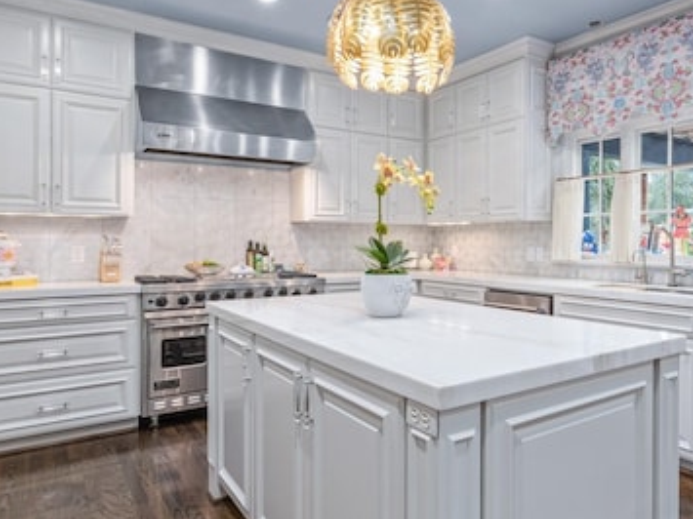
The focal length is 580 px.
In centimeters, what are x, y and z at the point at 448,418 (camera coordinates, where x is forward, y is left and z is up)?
(119, -21, -33)

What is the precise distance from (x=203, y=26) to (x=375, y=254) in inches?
107

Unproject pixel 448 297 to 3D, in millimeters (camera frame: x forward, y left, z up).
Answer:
(4441, -798, -293)

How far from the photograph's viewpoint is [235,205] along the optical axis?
4.70m

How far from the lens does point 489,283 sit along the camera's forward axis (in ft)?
12.9

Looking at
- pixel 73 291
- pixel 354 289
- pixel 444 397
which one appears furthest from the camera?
pixel 354 289

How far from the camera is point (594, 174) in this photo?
406 centimetres

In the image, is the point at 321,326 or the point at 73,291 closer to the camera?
the point at 321,326

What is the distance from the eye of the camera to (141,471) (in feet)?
10.4

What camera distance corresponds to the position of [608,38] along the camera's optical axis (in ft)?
12.3

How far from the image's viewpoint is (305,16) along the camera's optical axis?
386cm

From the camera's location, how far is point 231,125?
13.8 feet

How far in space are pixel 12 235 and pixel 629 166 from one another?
13.3ft

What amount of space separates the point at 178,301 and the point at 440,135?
2.53m

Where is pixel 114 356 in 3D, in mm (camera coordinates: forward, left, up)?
(3753, 1365, -580)

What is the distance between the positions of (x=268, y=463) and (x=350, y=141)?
323 cm

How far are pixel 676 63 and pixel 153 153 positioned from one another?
341 centimetres

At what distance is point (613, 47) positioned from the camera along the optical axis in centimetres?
369

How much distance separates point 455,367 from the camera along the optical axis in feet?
4.30

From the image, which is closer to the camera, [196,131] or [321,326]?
[321,326]

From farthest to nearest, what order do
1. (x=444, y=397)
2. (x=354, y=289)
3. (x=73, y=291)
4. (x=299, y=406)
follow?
(x=354, y=289) → (x=73, y=291) → (x=299, y=406) → (x=444, y=397)

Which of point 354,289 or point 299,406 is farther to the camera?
point 354,289

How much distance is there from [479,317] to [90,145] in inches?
113
